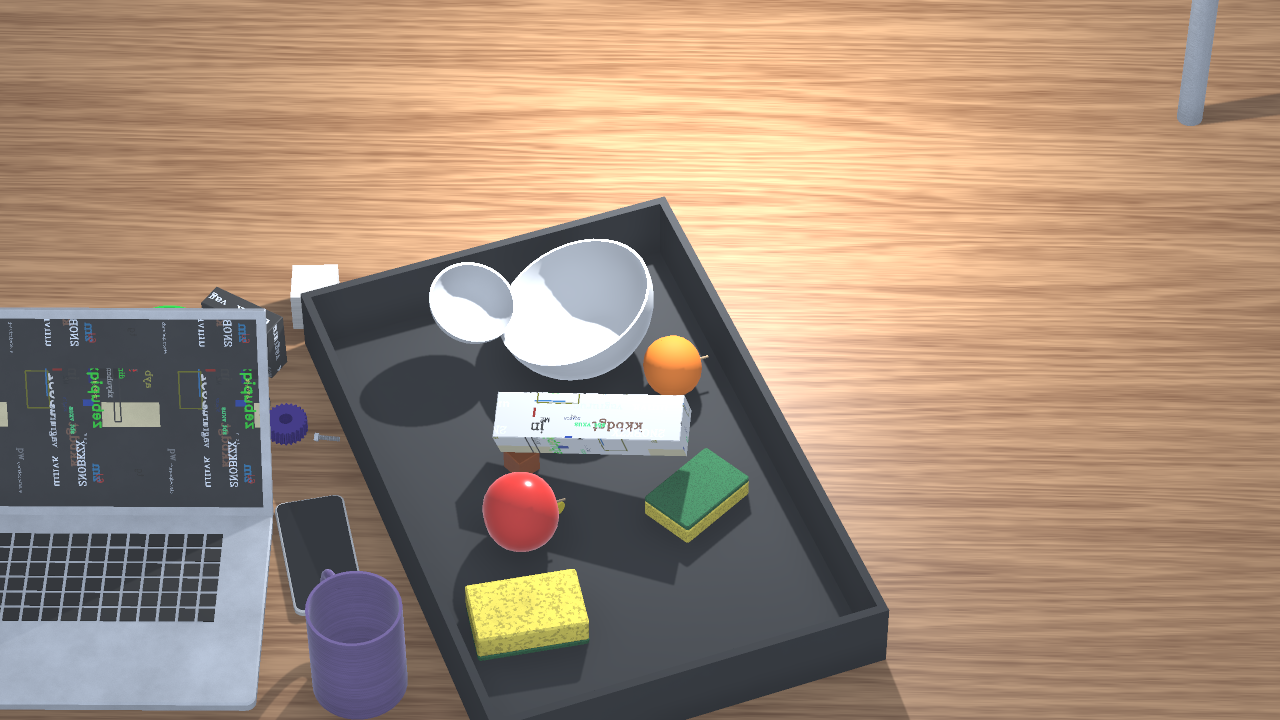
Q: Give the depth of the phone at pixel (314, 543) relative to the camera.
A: The phone at pixel (314, 543) sits 12.8ft from the camera.
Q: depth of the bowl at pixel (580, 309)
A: Along the camera's viewing axis, the bowl at pixel (580, 309) is 13.5ft out.
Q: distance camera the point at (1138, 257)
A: The depth of the point at (1138, 257) is 13.8ft.
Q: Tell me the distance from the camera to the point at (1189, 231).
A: The estimated depth of the point at (1189, 231) from the camera is 13.8ft.
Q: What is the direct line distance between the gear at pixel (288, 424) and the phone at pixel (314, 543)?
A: The real-world distance between the gear at pixel (288, 424) and the phone at pixel (314, 543) is approximately 0.5ft.
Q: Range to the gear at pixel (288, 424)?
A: The distance from the camera to the gear at pixel (288, 424) is 13.2ft.
